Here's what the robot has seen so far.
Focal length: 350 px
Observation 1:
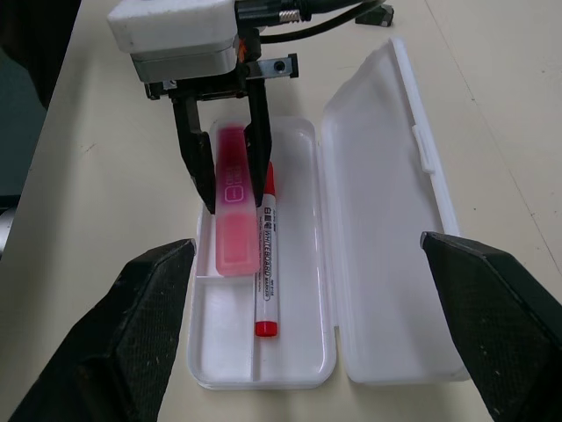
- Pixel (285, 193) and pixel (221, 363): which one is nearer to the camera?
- It looks like pixel (221, 363) is nearer.
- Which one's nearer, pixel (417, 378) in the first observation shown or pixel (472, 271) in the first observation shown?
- That's pixel (472, 271) in the first observation shown.
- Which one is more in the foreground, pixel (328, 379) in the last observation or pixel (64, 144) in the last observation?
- pixel (328, 379) in the last observation
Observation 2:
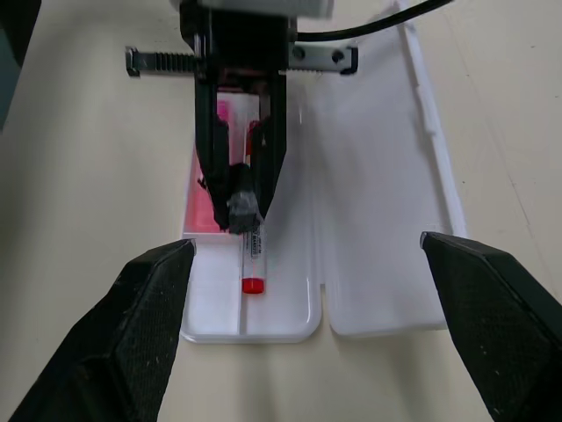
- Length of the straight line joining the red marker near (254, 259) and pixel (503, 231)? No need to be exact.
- I'd say 7 inches.
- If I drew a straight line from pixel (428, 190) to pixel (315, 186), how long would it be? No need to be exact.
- Somewhere around 4 inches.
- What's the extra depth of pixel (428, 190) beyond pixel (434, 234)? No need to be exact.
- It's 2 inches deeper.
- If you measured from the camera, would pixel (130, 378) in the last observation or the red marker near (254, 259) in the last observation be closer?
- That would be pixel (130, 378) in the last observation.
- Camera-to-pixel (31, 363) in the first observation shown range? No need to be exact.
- About 8 inches.
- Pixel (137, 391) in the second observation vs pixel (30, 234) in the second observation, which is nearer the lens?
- It looks like pixel (137, 391) in the second observation is nearer.
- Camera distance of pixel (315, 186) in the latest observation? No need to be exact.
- Looks like 10 inches.
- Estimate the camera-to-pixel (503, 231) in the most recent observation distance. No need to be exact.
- About 10 inches from the camera.
